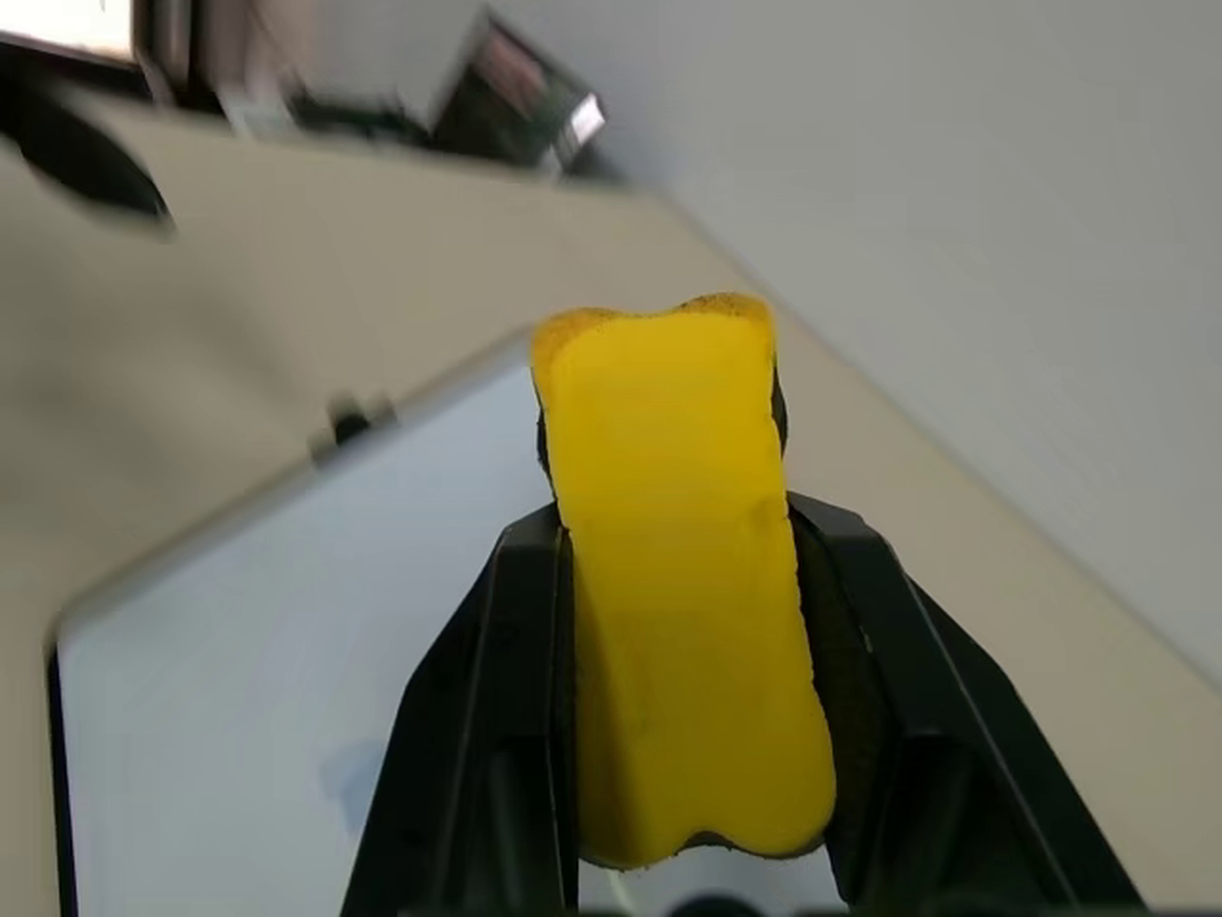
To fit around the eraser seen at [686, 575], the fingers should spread 24 millimetres.
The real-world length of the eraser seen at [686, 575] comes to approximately 57 millimetres.
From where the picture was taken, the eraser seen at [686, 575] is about 79 millimetres away.
